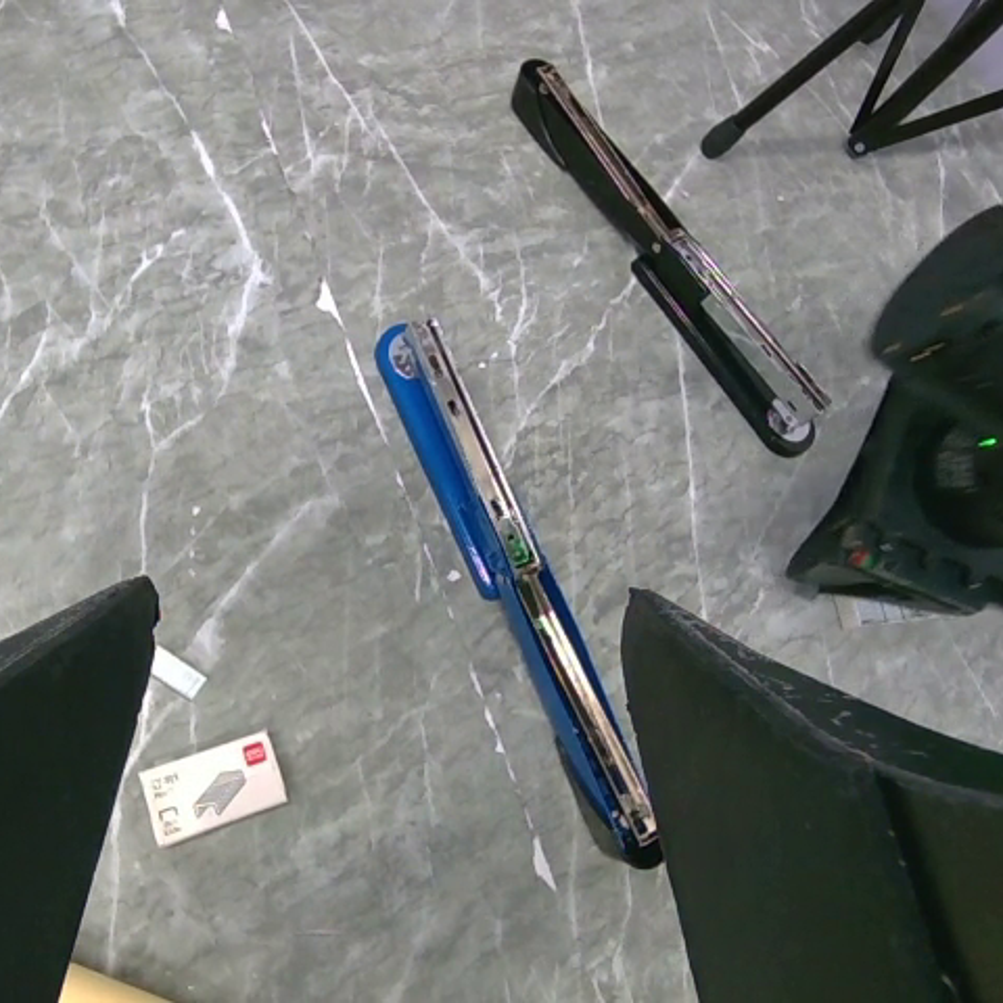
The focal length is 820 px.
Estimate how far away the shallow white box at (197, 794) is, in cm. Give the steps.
Physical size ≈ 5.4 cm
Edge pixels: (148, 811), (279, 767)
Size in the image = √((279 - 148)² + (811 - 767)²) = 138 px
Distance = focal length · physical size / size in the image = 820 · 5.4 / 138 = 32.1 cm
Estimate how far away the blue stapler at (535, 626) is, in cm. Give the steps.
Physical size ≈ 28.8 cm
Edge pixels: (397, 325), (646, 866)
Size in the image = √((646 - 397)² + (866 - 325)²) = 596 px
Distance = focal length · physical size / size in the image = 820 · 28.8 / 596 = 39.6 cm
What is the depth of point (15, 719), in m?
0.10
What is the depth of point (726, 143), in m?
0.54
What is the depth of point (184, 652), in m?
0.36
